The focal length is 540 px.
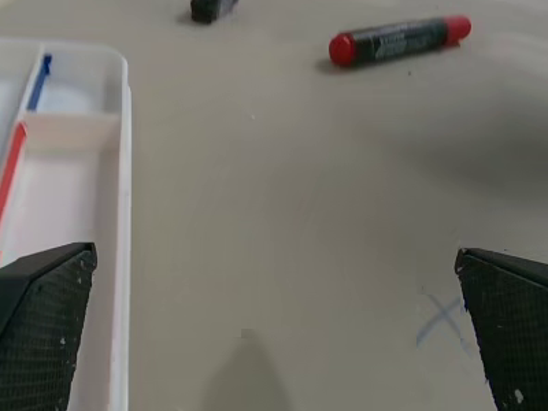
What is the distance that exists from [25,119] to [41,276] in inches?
5.60

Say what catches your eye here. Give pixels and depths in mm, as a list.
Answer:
- red marker (402, 39): 328 mm
- case tray (103, 359): 131 mm

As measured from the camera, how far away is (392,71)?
0.318 meters

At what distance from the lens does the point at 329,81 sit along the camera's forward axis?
29.2 cm

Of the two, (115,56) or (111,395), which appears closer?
(111,395)

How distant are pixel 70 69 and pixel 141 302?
143 millimetres

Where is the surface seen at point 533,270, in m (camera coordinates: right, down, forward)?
(0.041, 0.010, 0.086)

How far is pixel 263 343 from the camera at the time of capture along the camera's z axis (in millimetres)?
149

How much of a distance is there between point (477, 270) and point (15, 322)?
0.078m

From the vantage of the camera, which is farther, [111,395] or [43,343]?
[111,395]

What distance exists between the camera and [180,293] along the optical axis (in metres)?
0.156

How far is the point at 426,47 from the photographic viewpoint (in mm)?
348

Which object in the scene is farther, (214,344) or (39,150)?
(39,150)

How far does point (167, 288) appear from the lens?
156 millimetres

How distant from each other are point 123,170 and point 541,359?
144mm

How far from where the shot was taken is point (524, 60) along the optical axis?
378 millimetres

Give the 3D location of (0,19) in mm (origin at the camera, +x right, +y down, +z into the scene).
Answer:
(-146, -99, 281)

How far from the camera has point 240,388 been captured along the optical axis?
0.136m
